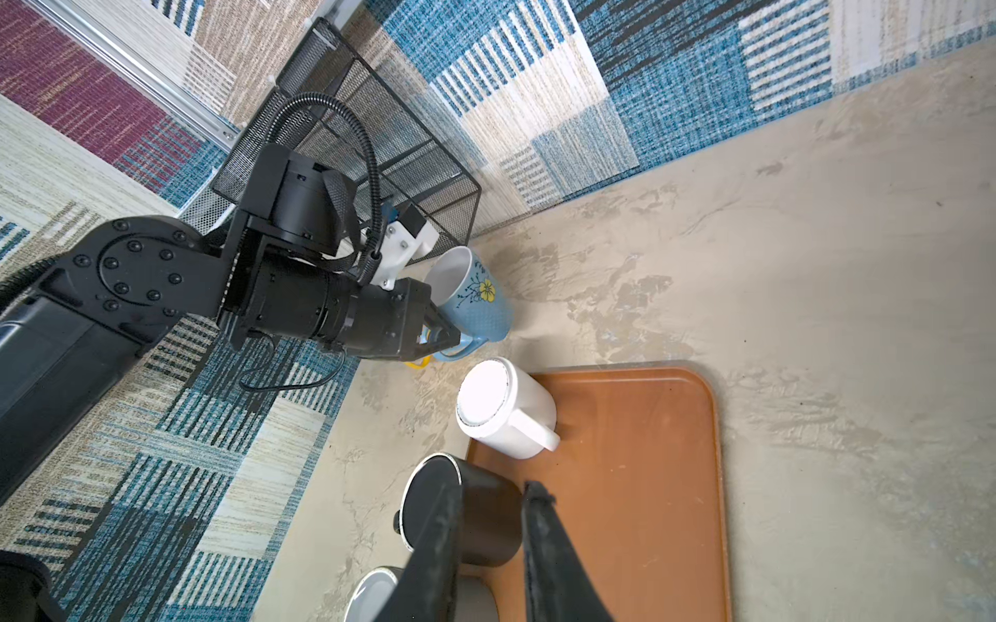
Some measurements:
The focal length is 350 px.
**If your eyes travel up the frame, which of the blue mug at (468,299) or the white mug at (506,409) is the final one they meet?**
The blue mug.

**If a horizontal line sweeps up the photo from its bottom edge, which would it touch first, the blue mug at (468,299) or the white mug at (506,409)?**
The white mug.

